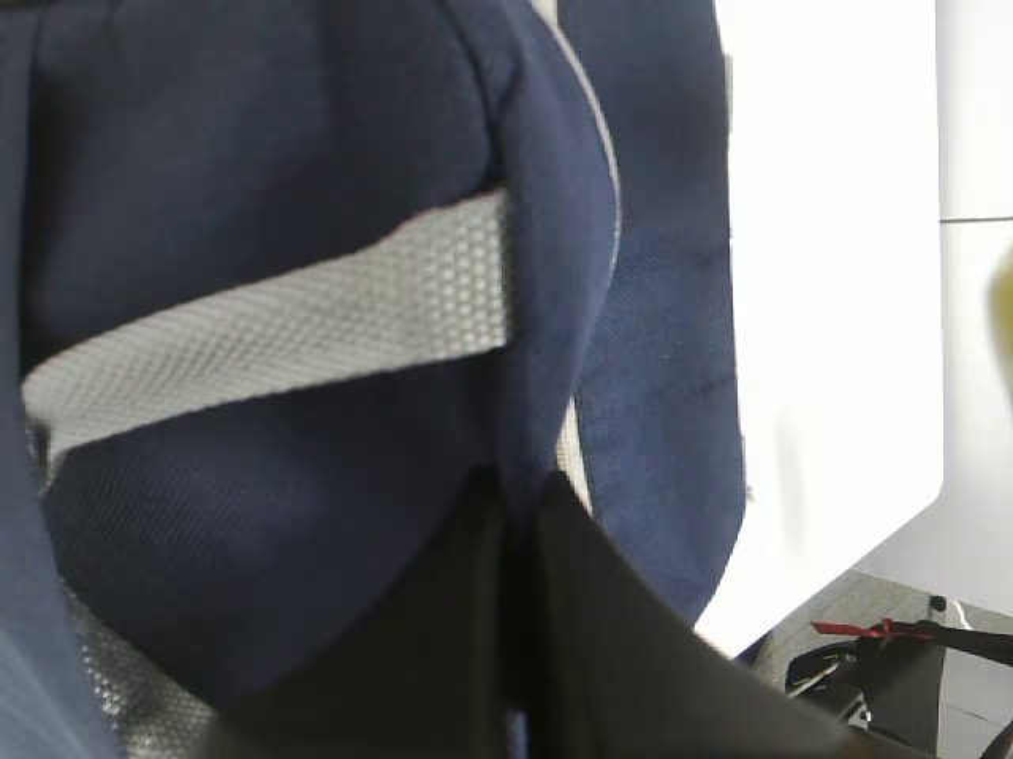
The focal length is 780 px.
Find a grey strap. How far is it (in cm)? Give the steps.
Location: (284, 339)
Edges: (31, 414), (505, 266)
Size in the image = √((505 - 31)² + (414 - 266)²) = 497 px
Actual size ≈ 7.3 cm
Depth = focal length · actual size / size in the image = 780 · 7.3 / 497 = 11.5 cm
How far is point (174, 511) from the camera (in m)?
0.130
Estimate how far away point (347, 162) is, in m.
0.117
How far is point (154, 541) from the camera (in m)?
0.131
